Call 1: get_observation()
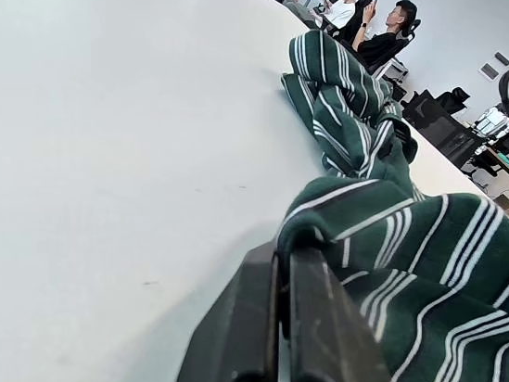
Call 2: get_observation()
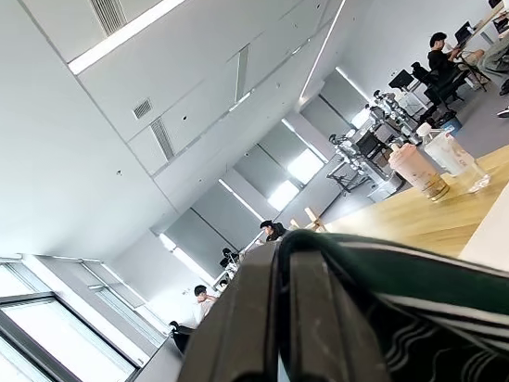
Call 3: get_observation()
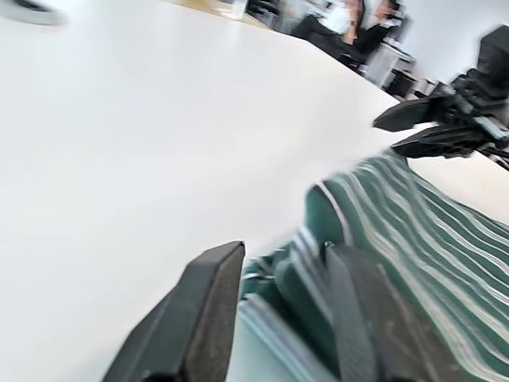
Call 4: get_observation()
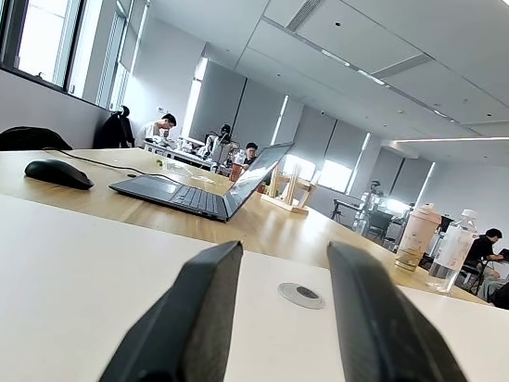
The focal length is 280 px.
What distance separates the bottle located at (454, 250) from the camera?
617 millimeters
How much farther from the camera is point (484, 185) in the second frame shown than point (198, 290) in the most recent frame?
540 millimeters
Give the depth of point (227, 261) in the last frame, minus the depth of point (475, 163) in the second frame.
-522 millimeters
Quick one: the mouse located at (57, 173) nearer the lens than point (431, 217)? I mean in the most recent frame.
Yep
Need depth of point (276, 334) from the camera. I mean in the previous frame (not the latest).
102 millimeters
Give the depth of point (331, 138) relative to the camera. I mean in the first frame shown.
218 millimeters
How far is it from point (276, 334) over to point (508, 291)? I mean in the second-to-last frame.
218 millimeters
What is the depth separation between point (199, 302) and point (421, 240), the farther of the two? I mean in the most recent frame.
672 millimeters
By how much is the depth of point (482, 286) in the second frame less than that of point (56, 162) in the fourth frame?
448 millimeters
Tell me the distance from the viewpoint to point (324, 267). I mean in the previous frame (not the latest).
96 millimeters
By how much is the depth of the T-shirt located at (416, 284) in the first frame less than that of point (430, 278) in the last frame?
525 millimeters
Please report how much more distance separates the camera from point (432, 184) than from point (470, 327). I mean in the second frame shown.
683 millimeters
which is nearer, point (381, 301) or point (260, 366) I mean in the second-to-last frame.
Point (381, 301)
